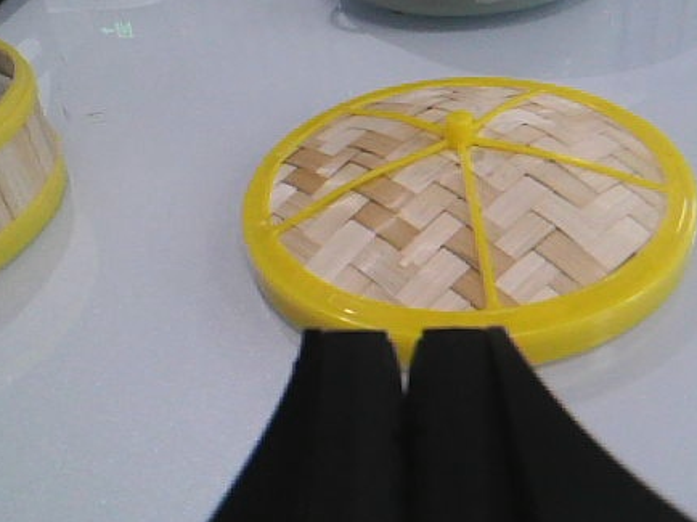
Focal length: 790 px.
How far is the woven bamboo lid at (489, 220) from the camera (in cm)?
36.4
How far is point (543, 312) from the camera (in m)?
0.31
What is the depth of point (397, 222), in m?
0.35
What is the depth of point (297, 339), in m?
0.34
